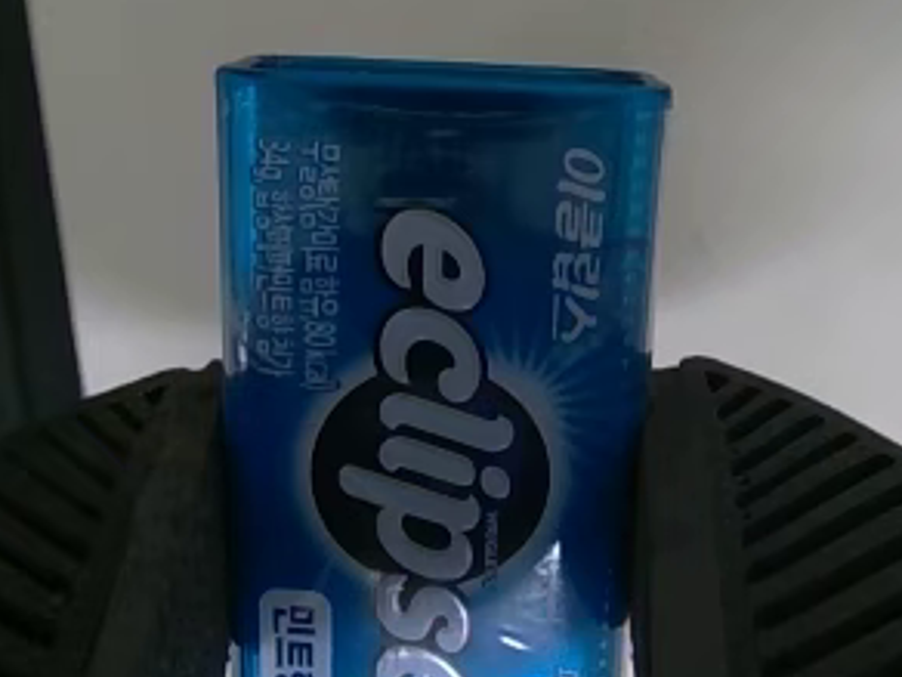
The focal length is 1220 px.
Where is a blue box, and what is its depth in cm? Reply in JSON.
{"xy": [437, 227], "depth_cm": 10.0}
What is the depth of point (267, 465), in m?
0.106
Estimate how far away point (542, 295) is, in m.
0.102
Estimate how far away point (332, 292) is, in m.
0.102
